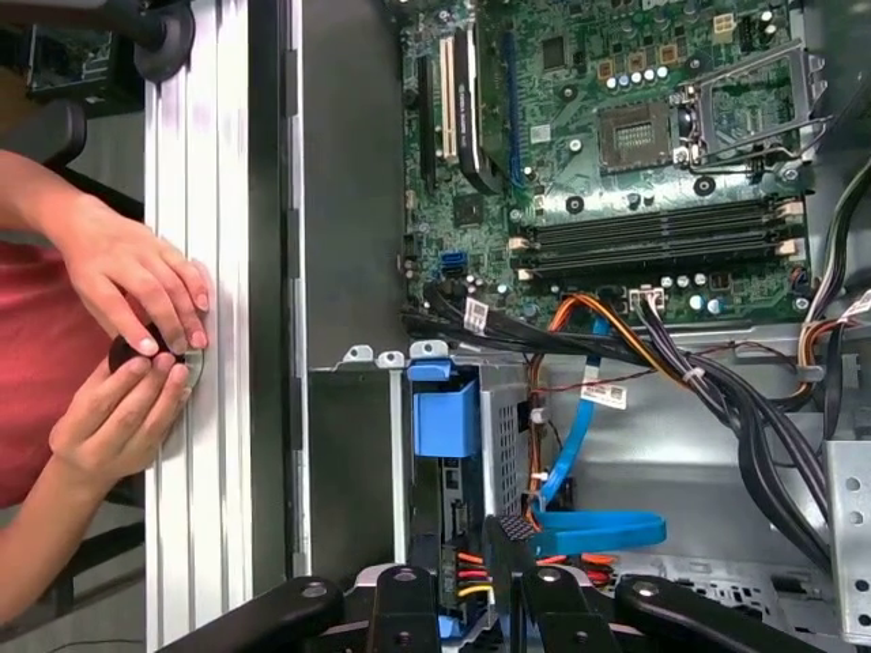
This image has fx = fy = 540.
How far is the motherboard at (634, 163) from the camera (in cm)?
33.6
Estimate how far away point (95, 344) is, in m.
0.673
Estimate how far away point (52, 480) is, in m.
0.497
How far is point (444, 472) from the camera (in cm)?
22.6
